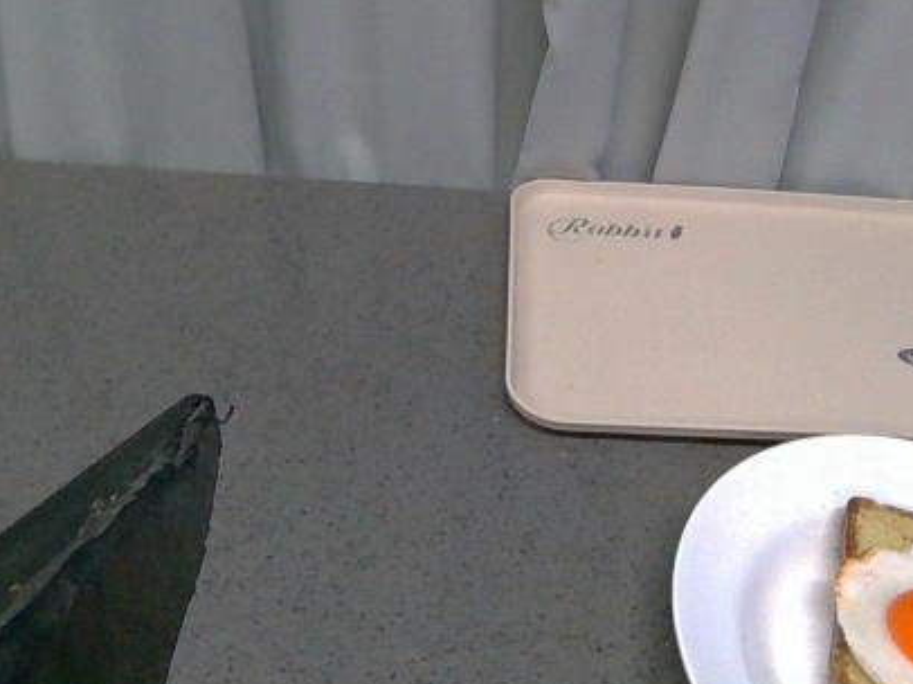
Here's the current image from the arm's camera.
distance from fingertips to the plate at (758,547): 342 millimeters
